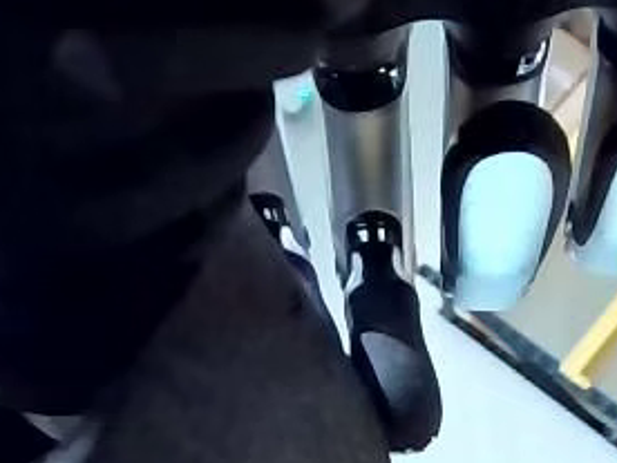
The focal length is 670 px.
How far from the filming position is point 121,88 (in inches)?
2.22

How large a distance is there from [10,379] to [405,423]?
0.05 meters

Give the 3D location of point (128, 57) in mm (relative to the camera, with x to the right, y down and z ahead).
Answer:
(-13, -12, 55)

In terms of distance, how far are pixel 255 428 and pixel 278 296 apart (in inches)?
0.83

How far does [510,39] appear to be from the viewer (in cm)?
9.4

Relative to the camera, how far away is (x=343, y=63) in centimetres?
10.9

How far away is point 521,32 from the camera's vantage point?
9.3 centimetres

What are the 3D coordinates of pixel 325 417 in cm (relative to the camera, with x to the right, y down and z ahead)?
(0.2, 2.0, 7.3)

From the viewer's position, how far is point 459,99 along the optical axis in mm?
106

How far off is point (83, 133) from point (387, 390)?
0.06 meters

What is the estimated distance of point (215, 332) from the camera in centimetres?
6.6

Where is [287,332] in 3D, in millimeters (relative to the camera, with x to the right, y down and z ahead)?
(-2, 11, 77)

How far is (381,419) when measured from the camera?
0.302ft

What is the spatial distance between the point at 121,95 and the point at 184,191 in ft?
0.04

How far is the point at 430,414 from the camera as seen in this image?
0.327 ft

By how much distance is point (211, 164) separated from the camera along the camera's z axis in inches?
2.61
